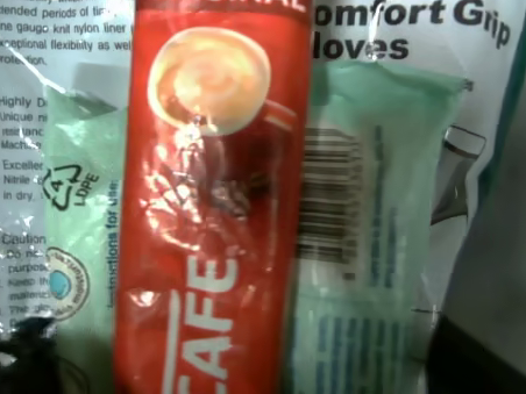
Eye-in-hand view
Q: wrist view, how much up or down to line the jaws with the crinkled pale green packet at <382, 115>?
A: 5.5 centimeters up
Q: Identify whether the crinkled pale green packet at <382, 115> is left or right of the gripper in the image.
A: Right
Q: Give me the in-plane correction for aiming the gripper at the red coffee sachet at <219, 90>.
A: 0.5 centimeters left and 6.1 centimeters up
Q: Estimate the camera's range to the crinkled pale green packet at <382, 115>.
A: About 6.1 centimeters
Q: Camera distance of the red coffee sachet at <219, 90>?
A: About 5.5 centimeters
